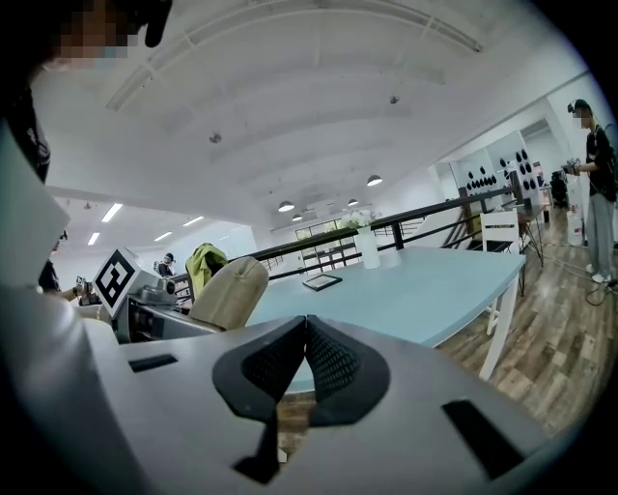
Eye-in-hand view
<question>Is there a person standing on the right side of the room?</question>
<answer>Yes, someone in a dark top and grey trousers is standing there.</answer>
<question>Farther one, point (278, 197) or point (206, 192)? Format: JSON</question>
<answer>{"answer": "point (278, 197)"}</answer>
<question>How far does point (272, 156) sit from the vase at pixel (367, 247)? (in metres) A rough figure will do. Format: JSON</question>
<answer>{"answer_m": 3.9}</answer>
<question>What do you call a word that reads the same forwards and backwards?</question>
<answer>It's called a palindrome, like "level".</answer>
<question>how far is point (398, 158) from point (381, 121) in real life
(in metres) A rough figure will do. Format: JSON</question>
<answer>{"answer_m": 1.4}</answer>
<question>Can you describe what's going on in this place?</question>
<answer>This is a wide fisheye view of a bright, open indoor space with a white ceiling, seen from just behind a dark gripper. A table sits ahead beside a dark railing, with chairs around it and wood-look flooring below. A few people are around the room, some near equipment.</answer>
<question>Estimate depth: the vase at pixel (367, 247). (in metres) A rough figure will do. Format: JSON</question>
<answer>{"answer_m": 0.8}</answer>
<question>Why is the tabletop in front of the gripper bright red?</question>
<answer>It's actually pale blue.</answer>
